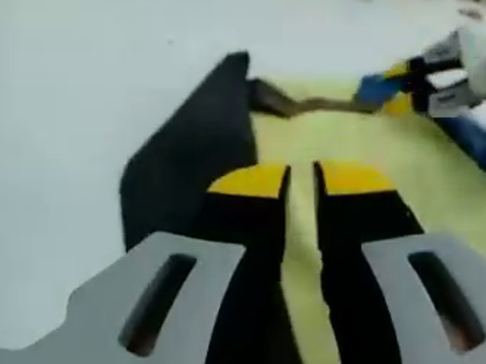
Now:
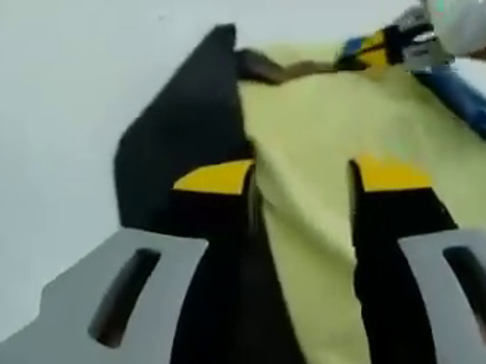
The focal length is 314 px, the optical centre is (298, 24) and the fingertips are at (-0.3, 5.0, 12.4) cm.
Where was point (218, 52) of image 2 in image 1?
[230, 79]
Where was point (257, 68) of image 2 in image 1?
[268, 99]
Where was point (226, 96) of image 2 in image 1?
[240, 126]
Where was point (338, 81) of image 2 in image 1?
[349, 118]
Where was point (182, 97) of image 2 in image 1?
[194, 124]
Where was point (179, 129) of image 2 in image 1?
[191, 157]
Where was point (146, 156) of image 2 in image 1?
[155, 182]
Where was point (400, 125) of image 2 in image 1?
[412, 166]
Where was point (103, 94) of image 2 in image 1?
[111, 115]
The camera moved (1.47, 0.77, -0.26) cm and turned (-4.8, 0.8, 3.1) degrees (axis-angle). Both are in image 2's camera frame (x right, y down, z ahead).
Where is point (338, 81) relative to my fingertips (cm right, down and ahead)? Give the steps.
Match in image 1: (349, 118)
Lens distortion: too large to triangulate
Depth by eye ≈ 38.1 cm
Right of the camera ≈ 5.0 cm
Down from the camera ≈ 7.1 cm
Offset = (right, down, depth) - fingertips = (5.0, 7.1, 38.1) - (-0.3, 5.0, 12.4) = (5.3, 2.1, 25.7) cm
Between the fingers? no
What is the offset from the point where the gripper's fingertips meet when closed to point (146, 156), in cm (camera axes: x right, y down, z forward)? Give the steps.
Match in image 1: (155, 182)
Lens distortion: too large to triangulate
Depth by eye ≈ 21.6 cm
Right of the camera ≈ -12.3 cm
Down from the camera ≈ 10.7 cm
Offset = (right, down, depth) - fingertips = (-12.3, 10.7, 21.6) - (-0.3, 5.0, 12.4) = (-12.0, 5.7, 9.2) cm
Between the fingers? no
